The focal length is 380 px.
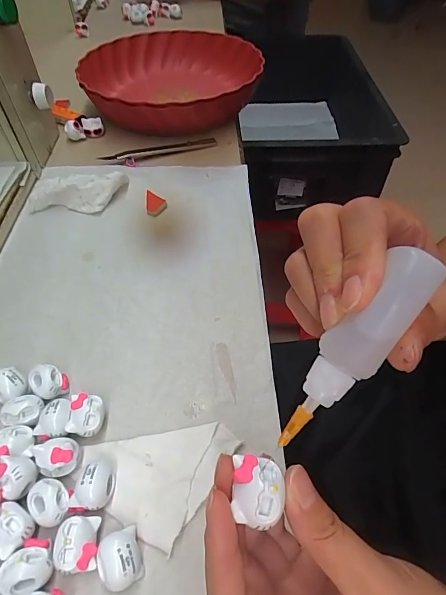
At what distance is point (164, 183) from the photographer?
0.413m

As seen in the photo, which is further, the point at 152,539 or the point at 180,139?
the point at 180,139

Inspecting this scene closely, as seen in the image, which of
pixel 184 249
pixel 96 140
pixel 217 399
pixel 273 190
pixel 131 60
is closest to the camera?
pixel 217 399

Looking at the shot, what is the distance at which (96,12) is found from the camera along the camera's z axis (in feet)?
2.616

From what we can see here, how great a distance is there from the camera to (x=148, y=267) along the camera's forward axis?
0.334 metres

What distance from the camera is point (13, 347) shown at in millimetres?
289

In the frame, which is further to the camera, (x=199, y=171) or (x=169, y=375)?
(x=199, y=171)

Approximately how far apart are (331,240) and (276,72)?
2.977ft

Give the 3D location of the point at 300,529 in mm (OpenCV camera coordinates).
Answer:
(30, 90, 145)

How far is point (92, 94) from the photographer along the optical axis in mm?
450

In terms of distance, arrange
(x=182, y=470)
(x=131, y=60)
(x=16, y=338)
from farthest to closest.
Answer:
(x=131, y=60) > (x=16, y=338) > (x=182, y=470)

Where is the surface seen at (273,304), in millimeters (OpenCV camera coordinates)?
(141, 21, 1058)

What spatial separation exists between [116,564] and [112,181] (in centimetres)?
33.1

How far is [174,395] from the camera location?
0.266 meters

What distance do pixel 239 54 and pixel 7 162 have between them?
349 millimetres

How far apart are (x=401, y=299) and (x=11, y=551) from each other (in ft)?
0.746

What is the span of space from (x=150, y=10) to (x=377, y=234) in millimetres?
796

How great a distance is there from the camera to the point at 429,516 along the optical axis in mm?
263

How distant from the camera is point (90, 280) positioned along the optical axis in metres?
0.330

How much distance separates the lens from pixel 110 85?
53.6 cm

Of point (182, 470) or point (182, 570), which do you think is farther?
point (182, 470)

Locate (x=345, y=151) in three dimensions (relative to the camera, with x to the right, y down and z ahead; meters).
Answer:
(0.196, -0.235, 0.603)

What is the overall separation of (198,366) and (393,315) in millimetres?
173
